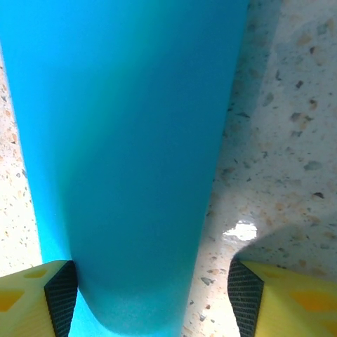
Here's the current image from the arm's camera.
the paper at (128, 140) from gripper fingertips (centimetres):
4.9
